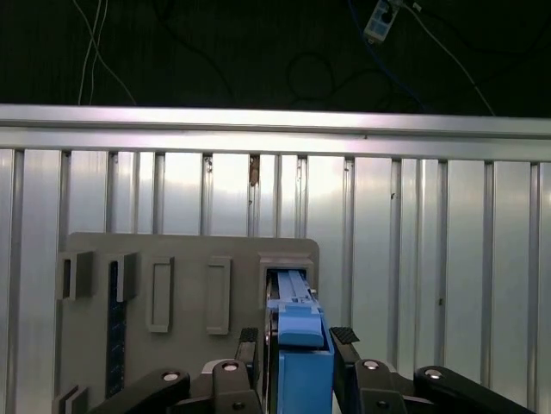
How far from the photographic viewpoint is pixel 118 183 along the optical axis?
11.32 inches

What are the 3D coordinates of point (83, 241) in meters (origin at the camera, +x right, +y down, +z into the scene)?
(-0.155, 0.025, 0.278)

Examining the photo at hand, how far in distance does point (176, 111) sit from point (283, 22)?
1002 millimetres

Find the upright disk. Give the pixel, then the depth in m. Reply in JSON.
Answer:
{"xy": [303, 372], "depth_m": 0.126}

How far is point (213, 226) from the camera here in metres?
0.286

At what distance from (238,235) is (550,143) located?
27.7 cm

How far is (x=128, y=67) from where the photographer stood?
44.45 inches

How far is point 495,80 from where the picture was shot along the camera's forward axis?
44.59 inches

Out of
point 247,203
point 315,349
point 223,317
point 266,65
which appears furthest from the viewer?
point 266,65

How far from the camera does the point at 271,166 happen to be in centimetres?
28.9

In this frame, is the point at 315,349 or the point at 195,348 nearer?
the point at 315,349

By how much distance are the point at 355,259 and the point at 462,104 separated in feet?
3.570

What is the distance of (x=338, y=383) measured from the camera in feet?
0.415

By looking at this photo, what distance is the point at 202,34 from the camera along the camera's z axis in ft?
3.698

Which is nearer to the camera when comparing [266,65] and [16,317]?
[16,317]

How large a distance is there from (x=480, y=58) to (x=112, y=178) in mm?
1278

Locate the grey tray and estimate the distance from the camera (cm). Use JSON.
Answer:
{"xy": [185, 250], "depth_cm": 27.7}

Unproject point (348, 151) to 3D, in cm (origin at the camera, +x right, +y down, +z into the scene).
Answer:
(6.3, -5.0, 28.9)

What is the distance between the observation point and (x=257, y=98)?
3.692ft
